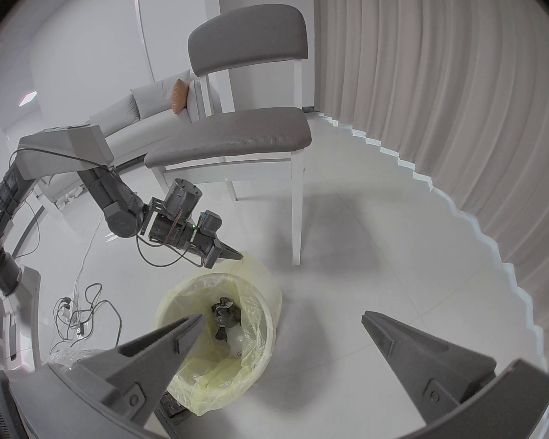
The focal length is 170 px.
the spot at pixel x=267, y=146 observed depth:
28.4cm.
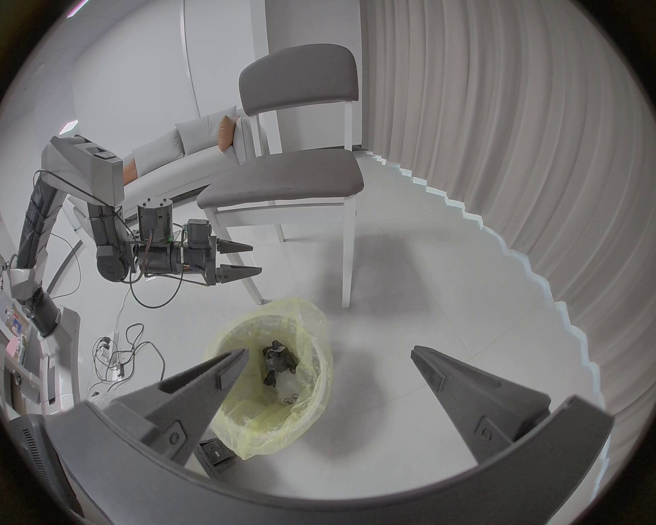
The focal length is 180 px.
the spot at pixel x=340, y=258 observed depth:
79.2cm.
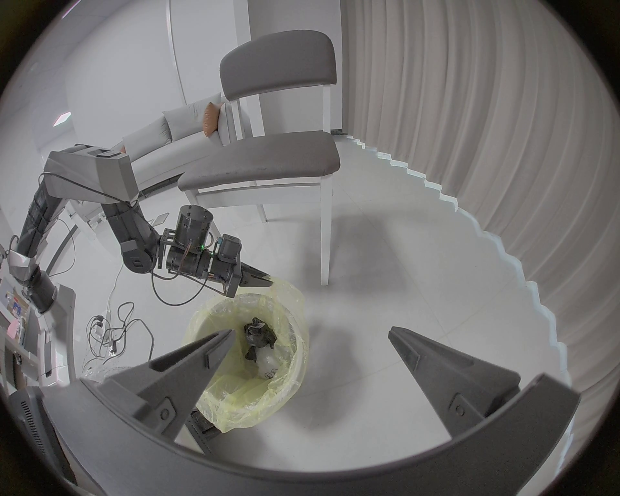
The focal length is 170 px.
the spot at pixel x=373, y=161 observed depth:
143.4cm.
